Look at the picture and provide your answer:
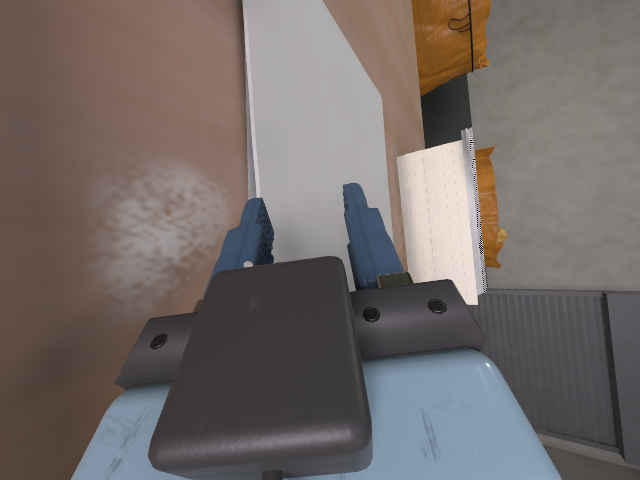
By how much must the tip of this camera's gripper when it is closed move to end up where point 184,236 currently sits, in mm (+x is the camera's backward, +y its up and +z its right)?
(0, -17, -77)

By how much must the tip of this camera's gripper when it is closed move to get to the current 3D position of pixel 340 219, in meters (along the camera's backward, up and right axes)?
(-0.169, 0.008, 0.036)

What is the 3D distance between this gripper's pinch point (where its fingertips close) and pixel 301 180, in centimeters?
11.0

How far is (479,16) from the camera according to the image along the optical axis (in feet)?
4.337

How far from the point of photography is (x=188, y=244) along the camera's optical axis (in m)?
0.159

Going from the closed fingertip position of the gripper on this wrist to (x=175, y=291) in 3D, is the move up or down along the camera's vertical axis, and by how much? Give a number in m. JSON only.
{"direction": "down", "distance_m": 0.050}

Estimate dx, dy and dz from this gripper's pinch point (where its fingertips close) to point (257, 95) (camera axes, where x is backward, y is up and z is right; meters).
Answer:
(-0.055, 0.104, -0.045)

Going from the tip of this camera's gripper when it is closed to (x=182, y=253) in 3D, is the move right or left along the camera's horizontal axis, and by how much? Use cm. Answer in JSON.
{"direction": "left", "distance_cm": 7.8}

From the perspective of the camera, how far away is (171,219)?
0.496 ft

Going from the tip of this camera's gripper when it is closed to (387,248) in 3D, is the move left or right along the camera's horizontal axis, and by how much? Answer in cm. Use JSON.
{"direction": "right", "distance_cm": 3.6}

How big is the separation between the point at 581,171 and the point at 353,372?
3.980 m

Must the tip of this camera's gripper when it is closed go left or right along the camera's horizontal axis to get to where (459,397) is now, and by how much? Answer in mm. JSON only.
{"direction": "right", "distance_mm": 37}

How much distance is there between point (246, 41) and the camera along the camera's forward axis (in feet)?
0.689

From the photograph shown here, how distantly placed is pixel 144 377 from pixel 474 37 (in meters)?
1.998

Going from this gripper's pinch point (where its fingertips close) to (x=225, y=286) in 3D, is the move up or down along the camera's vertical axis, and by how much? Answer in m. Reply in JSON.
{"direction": "down", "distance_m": 0.029}

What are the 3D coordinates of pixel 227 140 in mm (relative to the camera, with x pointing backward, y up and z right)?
(-193, 77, -72)

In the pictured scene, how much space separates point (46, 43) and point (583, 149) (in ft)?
13.287

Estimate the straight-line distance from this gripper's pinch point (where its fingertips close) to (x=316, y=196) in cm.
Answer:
12.7

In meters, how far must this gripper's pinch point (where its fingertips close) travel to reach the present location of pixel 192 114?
0.104

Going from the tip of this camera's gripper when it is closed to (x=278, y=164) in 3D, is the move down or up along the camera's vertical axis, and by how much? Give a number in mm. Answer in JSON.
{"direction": "up", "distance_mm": 50}
